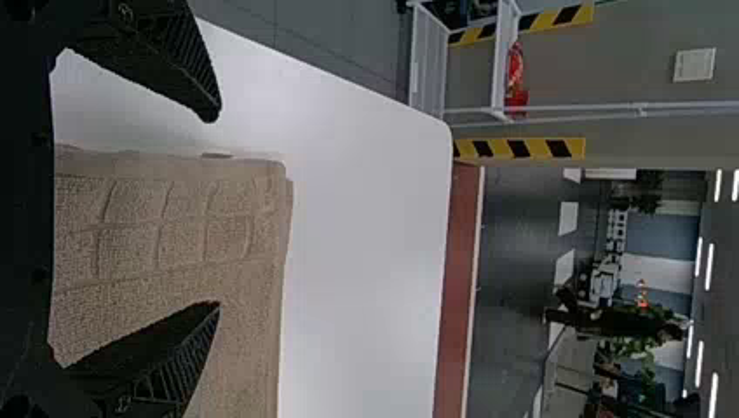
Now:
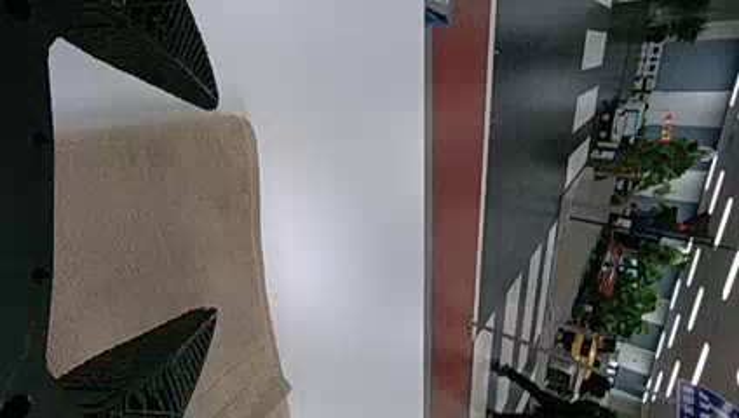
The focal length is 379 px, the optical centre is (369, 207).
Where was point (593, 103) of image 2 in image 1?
[571, 264]
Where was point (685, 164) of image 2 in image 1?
[664, 332]
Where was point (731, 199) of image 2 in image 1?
[715, 375]
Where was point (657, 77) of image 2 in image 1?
[626, 241]
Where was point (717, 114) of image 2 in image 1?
[685, 281]
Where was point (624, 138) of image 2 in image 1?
[602, 300]
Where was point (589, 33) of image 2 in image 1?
[563, 204]
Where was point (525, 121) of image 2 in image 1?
[509, 284]
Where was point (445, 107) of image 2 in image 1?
hidden
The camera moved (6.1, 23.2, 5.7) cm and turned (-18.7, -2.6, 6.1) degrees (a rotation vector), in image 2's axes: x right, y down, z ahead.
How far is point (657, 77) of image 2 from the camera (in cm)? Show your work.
Same point in image 1: (626, 241)
Lens distortion: small
Corrected for the turn = (626, 241) rotated by (18.7, 2.6, -6.1) degrees = (658, 84)
Disparity in y = 84 - 77 = 7 px, too small to triangulate
Estimated depth ~ 1113.9 cm
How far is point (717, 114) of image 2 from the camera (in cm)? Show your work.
Same point in image 1: (685, 281)
Lens distortion: small
Corrected for the turn = (685, 281) rotated by (18.7, 2.6, -6.1) degrees = (717, 120)
Disparity in y = 120 - 114 = 6 px, too small to triangulate
Estimated depth ~ 1035.9 cm
